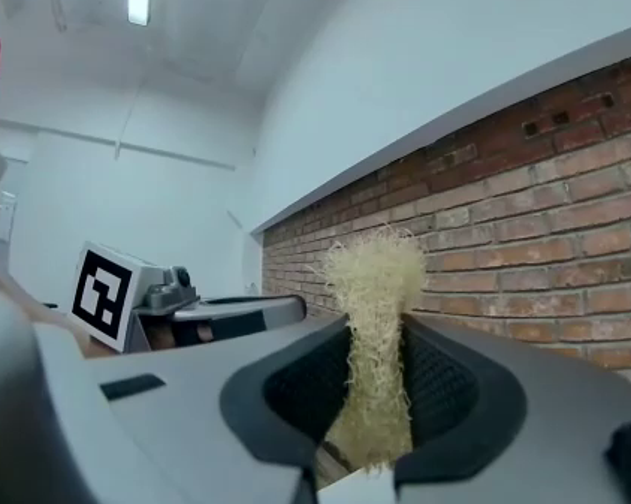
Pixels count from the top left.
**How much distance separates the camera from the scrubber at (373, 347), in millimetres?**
Around 97 mm

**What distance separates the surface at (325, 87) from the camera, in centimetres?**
Around 103.2 cm

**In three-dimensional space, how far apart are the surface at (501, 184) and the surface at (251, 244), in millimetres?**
Around 2287 mm

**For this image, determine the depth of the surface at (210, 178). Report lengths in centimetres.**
Around 231.8 cm

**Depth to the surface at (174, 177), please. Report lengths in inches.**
Around 84.9 in

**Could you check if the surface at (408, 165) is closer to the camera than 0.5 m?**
Nope

